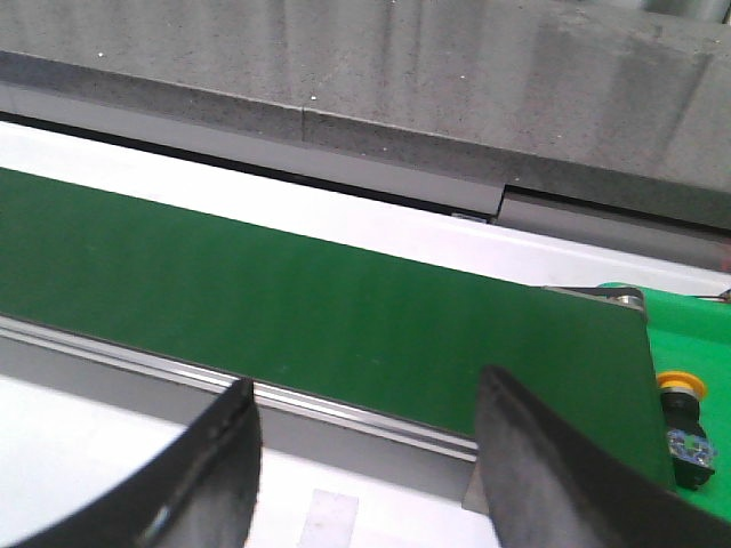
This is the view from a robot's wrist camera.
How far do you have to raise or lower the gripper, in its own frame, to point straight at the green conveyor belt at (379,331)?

down 4.4 inches

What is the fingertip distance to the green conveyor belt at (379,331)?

~10.8 inches

